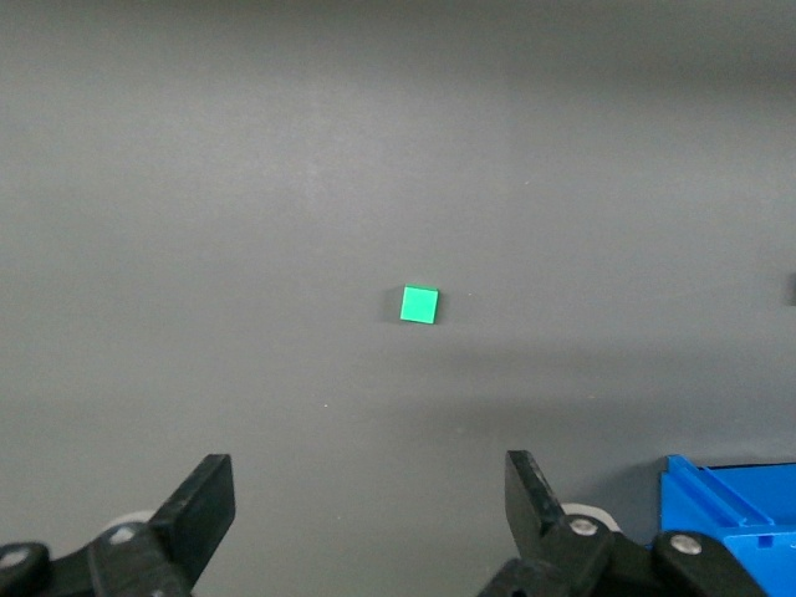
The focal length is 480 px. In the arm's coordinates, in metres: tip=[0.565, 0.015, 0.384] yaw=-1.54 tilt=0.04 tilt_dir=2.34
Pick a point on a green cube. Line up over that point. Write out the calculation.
Green cube: at (419, 305)
Going straight down, the gripper lands at: (402, 321)
Gap right in the picture ~ 0.020 m
Gap up in the picture ~ 0.018 m
Picture right, in the arm's axes = (cos(yaw), sin(yaw)) = (cos(-1.54), sin(-1.54)) = (0.031, -1.000)
Picture up, in the arm's axes = (-sin(yaw), cos(yaw)) = (1.000, 0.031)
Move = gap right * picture right + gap up * picture up = 0.020 * (0.031, -1.000) + 0.018 * (1.000, 0.031) = (0.019, -0.019) m
New position = tip + move = (0.565, 0.015) + (0.019, -0.019) = (0.584, -0.004) m
Distance to move = sqrt(0.019**2 + (-0.019)**2) = 0.027 m
Lined up before the move (within 0.02 m)? 0.027 >= 0.02, so no
